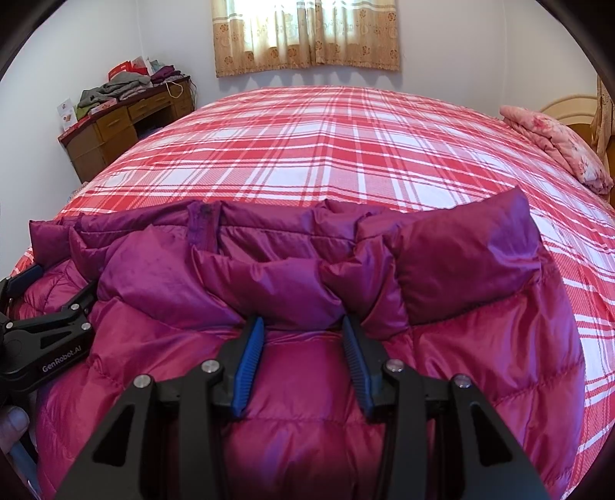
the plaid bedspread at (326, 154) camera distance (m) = 0.26
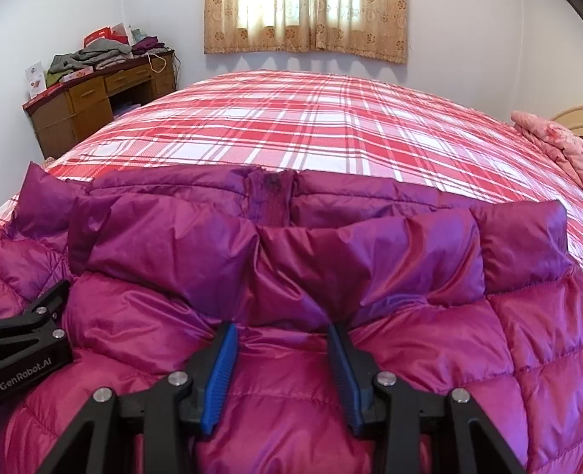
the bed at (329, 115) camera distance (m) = 0.38
